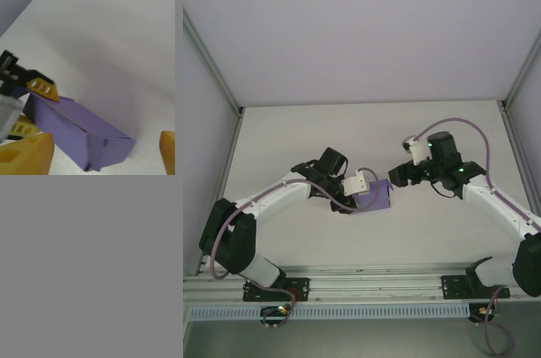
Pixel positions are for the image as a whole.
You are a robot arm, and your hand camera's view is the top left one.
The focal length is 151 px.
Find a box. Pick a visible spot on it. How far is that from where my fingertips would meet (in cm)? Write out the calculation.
Where the fingertips would meet: pixel (106, 139), depth ≈ 9.4 cm
Box: pixel (77, 130), depth ≈ 16.0 cm
Forward = object depth − fingertip depth = 16.0 − 9.4 = 6.6 cm
Right of the fingertips ≈ -3.0 cm
Down from the fingertips ≈ 1.6 cm
Distance = √(forward² + right² + down²) = √(6.6² + (-3.0)² + 1.6²) = 7.4 cm
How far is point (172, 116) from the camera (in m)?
0.248
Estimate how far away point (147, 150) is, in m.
0.243
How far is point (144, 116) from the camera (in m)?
0.266
